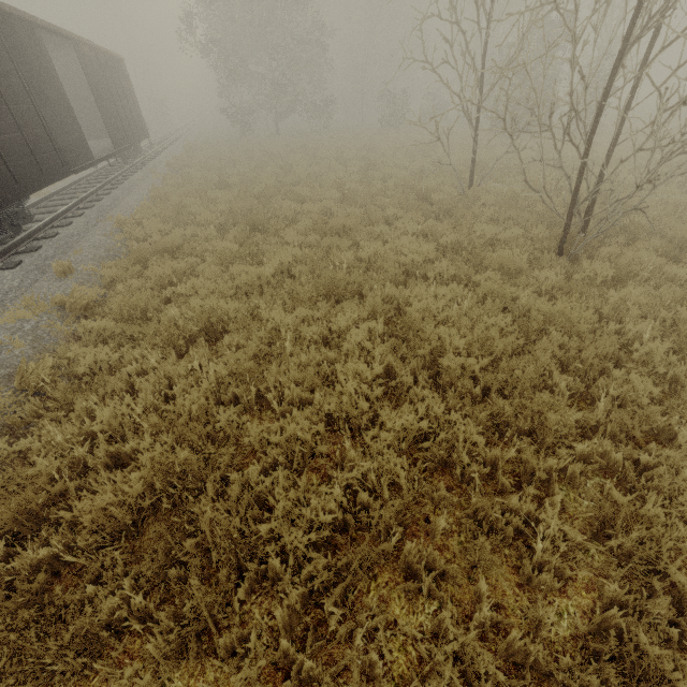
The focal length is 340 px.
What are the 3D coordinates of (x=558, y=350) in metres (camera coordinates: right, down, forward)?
(2.73, 0.09, 4.35)

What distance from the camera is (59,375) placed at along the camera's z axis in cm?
477

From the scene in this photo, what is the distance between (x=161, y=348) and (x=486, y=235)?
692 cm

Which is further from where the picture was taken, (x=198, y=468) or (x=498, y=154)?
(x=498, y=154)

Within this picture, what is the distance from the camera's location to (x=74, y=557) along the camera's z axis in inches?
112

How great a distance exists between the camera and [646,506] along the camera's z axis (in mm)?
2572

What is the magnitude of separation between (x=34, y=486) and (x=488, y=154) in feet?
59.9

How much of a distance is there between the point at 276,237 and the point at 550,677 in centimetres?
871

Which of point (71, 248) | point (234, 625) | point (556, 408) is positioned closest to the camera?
point (234, 625)

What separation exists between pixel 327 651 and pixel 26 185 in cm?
1055

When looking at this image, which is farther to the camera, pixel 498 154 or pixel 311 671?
pixel 498 154

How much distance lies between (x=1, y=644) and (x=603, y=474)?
201 inches

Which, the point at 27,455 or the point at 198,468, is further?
the point at 27,455

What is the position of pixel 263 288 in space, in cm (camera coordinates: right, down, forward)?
(-155, -107, 665)

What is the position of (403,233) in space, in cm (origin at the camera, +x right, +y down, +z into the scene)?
(146, -269, 839)

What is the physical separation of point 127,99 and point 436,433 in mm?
21980

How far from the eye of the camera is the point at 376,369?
4.20m

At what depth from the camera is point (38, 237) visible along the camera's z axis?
348 inches

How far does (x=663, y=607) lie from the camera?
2316 mm

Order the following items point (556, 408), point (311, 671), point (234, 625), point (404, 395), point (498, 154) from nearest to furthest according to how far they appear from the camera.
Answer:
point (311, 671)
point (234, 625)
point (556, 408)
point (404, 395)
point (498, 154)

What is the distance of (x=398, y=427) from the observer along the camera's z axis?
331 cm

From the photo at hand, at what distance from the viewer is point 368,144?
2091cm

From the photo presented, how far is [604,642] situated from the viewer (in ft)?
7.43
